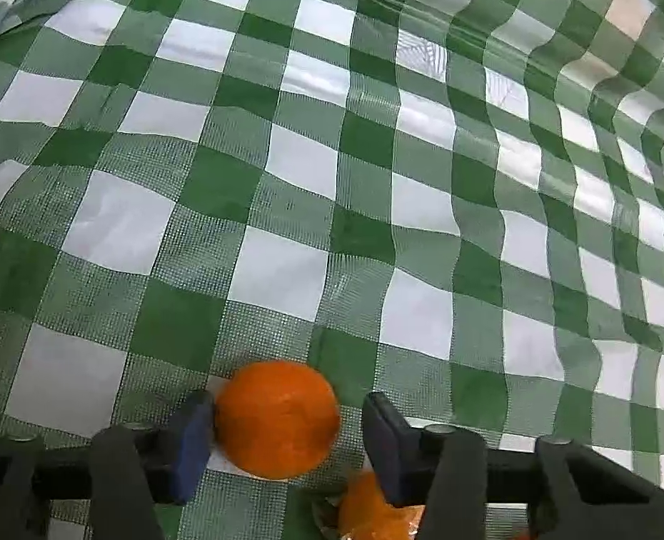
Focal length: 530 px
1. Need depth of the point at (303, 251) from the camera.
About 20.6 cm.
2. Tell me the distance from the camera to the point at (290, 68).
The camera is 25.4 cm from the point at (290, 68).
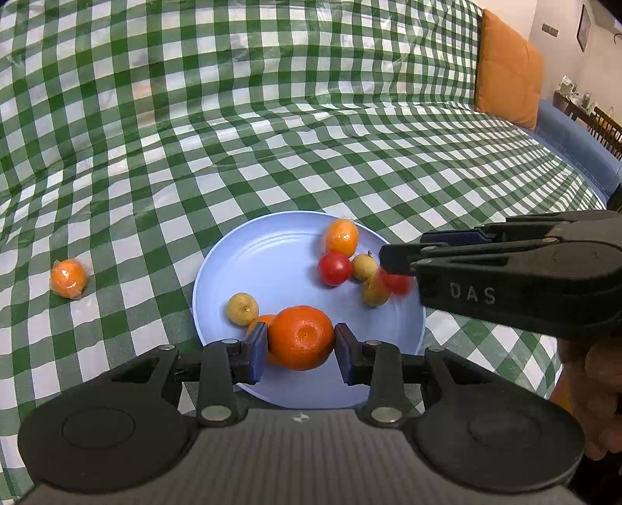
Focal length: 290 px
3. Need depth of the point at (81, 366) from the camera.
About 18.7 cm.
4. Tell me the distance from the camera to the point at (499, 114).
The camera is 80.4 cm from the point at (499, 114).
